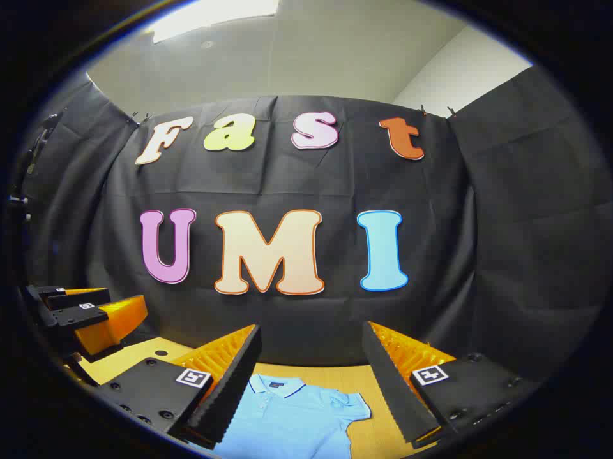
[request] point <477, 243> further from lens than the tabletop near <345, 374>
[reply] yes
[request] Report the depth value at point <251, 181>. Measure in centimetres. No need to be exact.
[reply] Around 71 centimetres.
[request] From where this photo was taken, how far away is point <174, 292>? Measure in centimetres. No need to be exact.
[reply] 58 centimetres or so.
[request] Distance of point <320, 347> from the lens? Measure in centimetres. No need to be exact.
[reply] Estimated at 58 centimetres.
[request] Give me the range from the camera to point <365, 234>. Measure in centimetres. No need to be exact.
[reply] Maybe 67 centimetres.
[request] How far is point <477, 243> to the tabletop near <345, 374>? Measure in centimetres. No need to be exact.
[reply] roughly 81 centimetres
